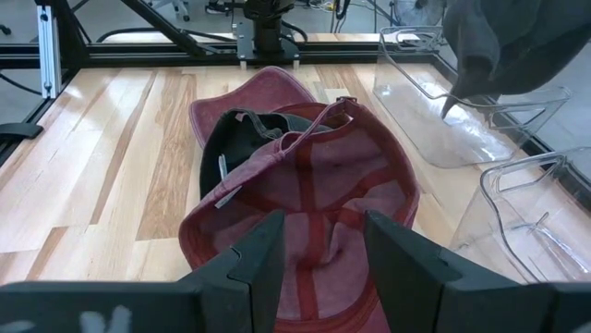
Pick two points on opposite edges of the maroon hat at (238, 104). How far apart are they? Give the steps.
Actual size ≈ 14.5 cm
Endpoints: (192, 123), (296, 81)
Size in pixels = √((296 - 192)² + (123 - 81)²) = 112 px
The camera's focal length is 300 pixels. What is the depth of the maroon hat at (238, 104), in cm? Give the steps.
Distance = focal length · actual size / size in pixels = 300 · 14.5 / 112 = 38.8 cm
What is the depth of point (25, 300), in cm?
3.6
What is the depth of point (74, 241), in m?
0.301
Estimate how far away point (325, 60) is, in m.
0.637
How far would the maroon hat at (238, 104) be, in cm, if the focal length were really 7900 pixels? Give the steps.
Distance = focal length · actual size / size in pixels = 7900 · 14.5 / 112 = 1022.8 cm
